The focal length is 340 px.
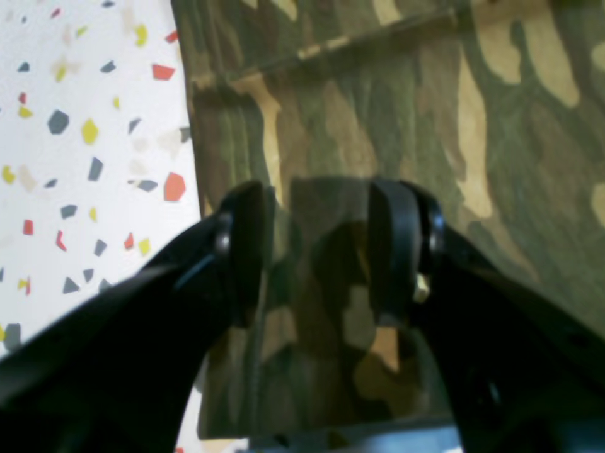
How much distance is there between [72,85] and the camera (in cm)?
18.9

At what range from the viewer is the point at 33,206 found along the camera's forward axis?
0.614 ft

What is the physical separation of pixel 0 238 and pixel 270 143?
161 mm

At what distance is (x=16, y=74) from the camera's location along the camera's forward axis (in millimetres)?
205

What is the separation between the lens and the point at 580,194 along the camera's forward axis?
100 mm

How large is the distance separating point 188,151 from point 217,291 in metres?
0.090

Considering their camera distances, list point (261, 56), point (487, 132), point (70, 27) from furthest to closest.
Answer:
1. point (70, 27)
2. point (261, 56)
3. point (487, 132)

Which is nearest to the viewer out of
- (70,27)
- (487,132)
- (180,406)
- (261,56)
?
(180,406)

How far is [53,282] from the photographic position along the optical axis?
0.176 meters

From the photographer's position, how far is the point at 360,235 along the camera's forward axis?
123 millimetres

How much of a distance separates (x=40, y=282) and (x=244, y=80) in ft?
0.470

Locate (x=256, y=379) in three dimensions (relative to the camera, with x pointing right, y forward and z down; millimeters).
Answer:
(-17, 128, 57)

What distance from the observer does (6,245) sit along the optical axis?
7.47 inches

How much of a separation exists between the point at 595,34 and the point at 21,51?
0.915 ft

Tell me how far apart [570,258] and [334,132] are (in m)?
0.090

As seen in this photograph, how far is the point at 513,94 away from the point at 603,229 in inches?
2.04

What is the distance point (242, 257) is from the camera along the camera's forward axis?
9.4 cm

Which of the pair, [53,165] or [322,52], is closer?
[322,52]

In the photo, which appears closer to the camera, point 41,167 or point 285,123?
point 285,123

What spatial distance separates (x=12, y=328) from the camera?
18.0 centimetres

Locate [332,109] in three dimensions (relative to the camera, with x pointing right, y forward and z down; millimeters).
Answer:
(12, 134, -46)

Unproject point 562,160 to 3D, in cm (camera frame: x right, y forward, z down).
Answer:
(8.3, 10.3, -2.1)

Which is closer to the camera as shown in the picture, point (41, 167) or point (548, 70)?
point (548, 70)
